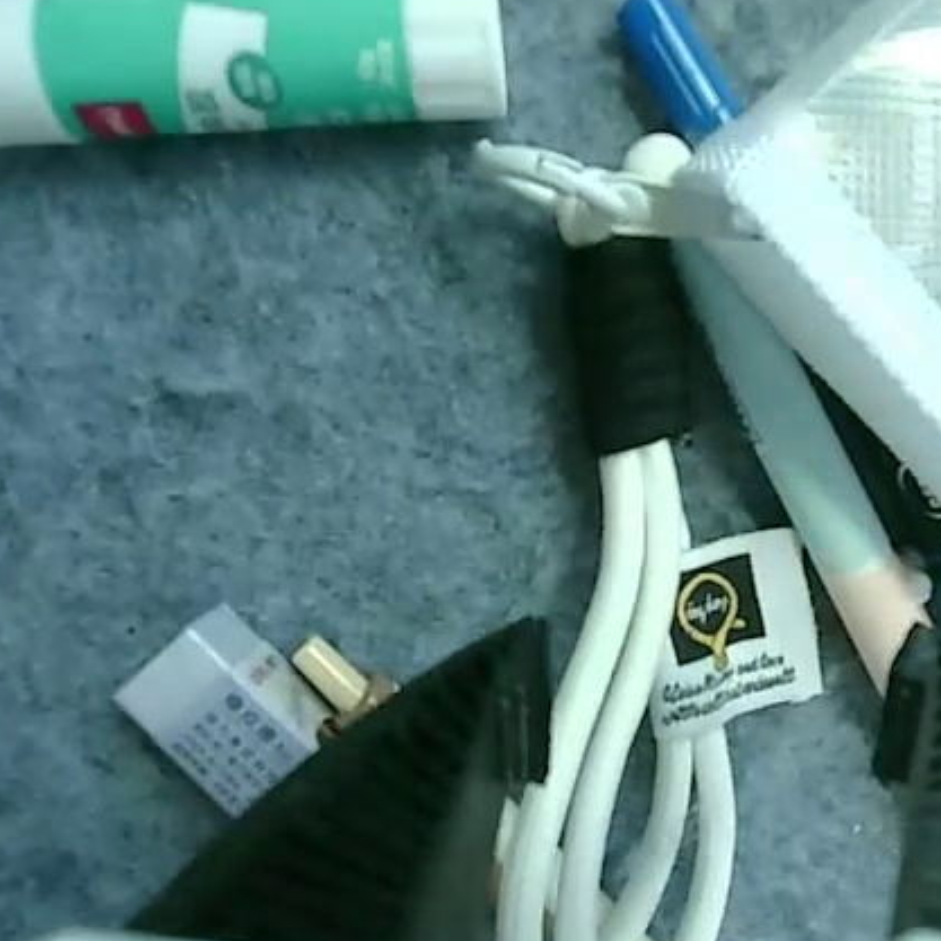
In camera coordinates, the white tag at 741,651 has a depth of 15 cm.
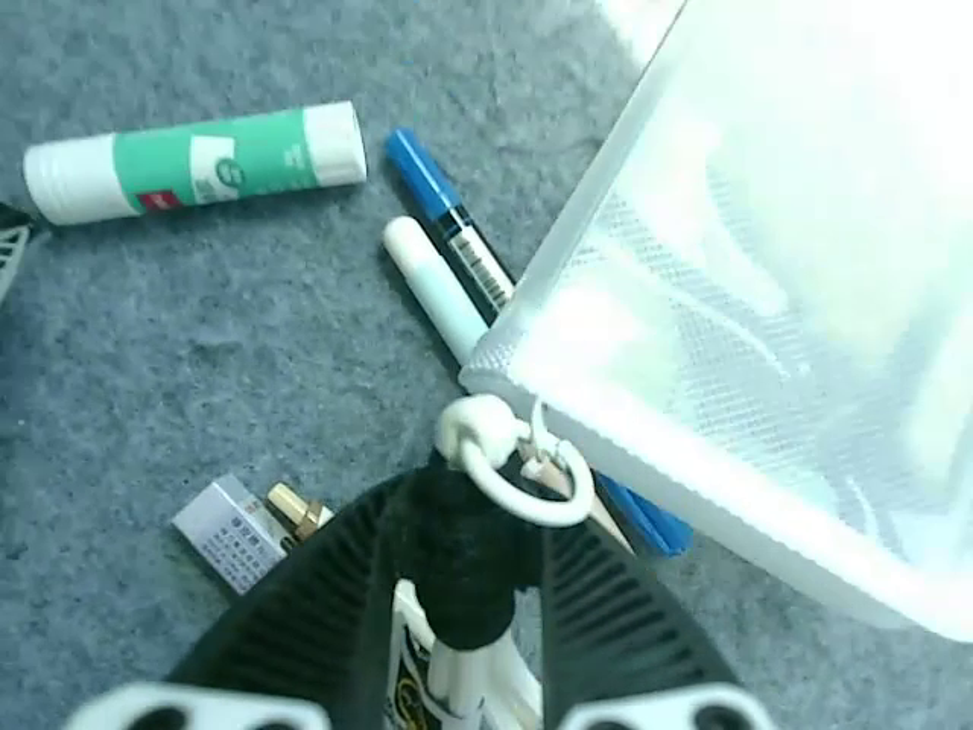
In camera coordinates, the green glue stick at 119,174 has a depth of 17 cm.
